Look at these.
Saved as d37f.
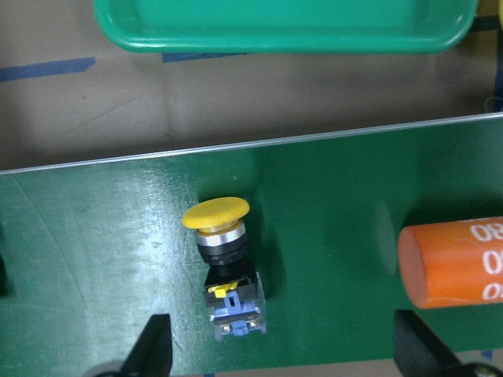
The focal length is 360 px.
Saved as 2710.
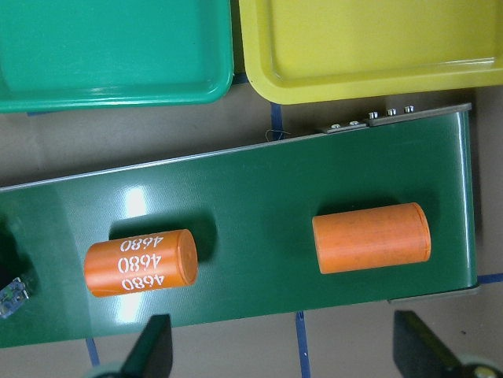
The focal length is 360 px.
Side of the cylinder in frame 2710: right.
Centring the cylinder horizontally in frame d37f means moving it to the left.
